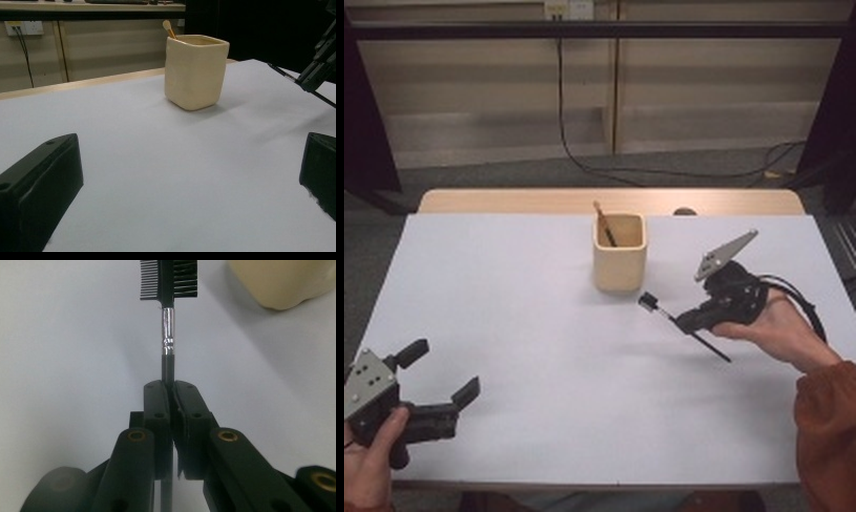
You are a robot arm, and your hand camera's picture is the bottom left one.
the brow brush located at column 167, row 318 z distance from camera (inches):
3
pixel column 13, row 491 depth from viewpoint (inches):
6
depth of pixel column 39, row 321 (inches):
8
